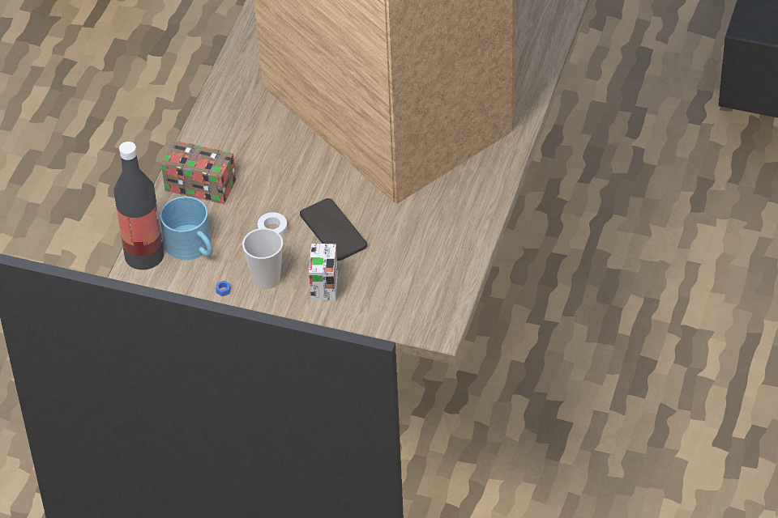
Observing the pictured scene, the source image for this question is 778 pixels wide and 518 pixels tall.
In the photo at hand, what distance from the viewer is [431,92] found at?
15.904 ft

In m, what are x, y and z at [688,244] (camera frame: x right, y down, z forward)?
(0.673, -0.034, 5.778)

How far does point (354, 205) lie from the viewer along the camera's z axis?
196.77 inches

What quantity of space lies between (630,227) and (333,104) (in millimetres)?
1076

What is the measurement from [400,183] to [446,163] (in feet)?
0.390

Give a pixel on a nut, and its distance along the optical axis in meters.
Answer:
[223, 285], 4.868 meters

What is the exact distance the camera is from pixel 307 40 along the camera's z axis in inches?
194.28

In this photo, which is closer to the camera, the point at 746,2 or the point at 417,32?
the point at 417,32

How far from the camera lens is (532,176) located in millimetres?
5926

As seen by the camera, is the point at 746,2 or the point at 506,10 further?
the point at 746,2

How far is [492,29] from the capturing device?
15.926ft

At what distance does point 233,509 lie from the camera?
183.35 inches

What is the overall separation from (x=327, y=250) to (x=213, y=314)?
620mm

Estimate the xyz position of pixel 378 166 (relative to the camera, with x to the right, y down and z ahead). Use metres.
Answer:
(-0.021, -0.180, 4.971)

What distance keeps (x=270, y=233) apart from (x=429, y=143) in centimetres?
36.5

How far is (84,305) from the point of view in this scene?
432.4cm

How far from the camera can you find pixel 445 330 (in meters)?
4.787

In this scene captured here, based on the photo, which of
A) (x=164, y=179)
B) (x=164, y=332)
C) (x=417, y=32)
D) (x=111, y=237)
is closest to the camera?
(x=164, y=332)
